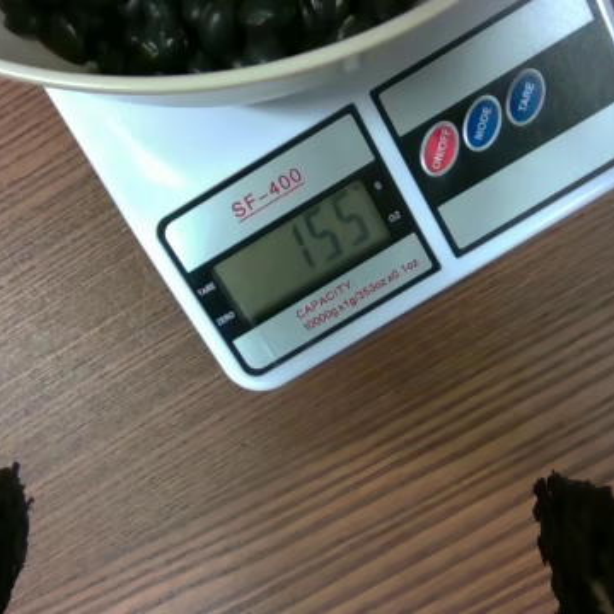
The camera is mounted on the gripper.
Operator: Hey, how wide's the display at (335, 232)? Use a full sentence.
Robot: In reality, the display at (335, 232) is 21 millimetres wide.
Operator: What's the overall length of the display at (335, 232)? Use a full sentence.
Robot: The longest visible dimension of the display at (335, 232) is 50 millimetres.
Operator: Work out how far the display at (335, 232) is from the scale at (319, 203). Use a full sentence.
Robot: As the crow flies, the display at (335, 232) to the scale at (319, 203) is 10 millimetres.
